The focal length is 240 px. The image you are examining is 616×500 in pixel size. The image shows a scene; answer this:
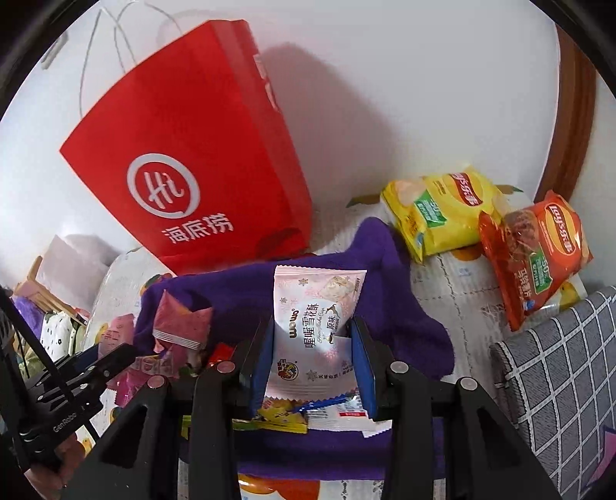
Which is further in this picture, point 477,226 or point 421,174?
point 421,174

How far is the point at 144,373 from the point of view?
17.3cm

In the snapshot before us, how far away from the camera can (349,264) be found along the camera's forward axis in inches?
9.43

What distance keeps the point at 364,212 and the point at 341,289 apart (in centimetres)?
22.7

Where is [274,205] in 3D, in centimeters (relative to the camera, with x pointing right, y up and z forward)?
(-3.7, 5.5, 22.3)

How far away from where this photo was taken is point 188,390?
67mm

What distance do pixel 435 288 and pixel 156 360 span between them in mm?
300

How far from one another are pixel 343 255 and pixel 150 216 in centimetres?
22.1

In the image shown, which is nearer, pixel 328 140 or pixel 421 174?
pixel 328 140

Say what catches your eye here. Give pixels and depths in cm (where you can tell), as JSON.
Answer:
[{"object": "grey checked cushion", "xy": [558, 365]}, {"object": "orange chip bag", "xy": [535, 254]}, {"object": "yellow chip bag", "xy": [443, 215], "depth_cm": 22.5}, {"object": "pale pink snowflake-crisp packet", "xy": [316, 331], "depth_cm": 10.6}]

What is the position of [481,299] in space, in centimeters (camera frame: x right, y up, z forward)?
(18.4, -4.0, 20.7)

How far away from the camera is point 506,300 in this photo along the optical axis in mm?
180

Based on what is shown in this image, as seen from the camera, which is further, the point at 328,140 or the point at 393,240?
the point at 328,140

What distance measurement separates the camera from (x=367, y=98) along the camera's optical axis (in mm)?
234

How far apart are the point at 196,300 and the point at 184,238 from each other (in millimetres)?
81

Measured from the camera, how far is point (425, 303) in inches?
8.89

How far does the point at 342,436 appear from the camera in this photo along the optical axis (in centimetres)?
15.9

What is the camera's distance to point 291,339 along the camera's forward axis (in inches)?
4.20
